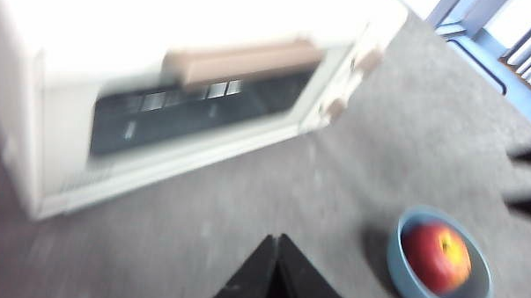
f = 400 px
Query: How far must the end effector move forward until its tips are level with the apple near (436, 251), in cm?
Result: ~26.4 centimeters.
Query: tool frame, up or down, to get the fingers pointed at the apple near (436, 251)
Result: Down.
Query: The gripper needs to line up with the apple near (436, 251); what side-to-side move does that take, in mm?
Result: Right 170 millimeters.
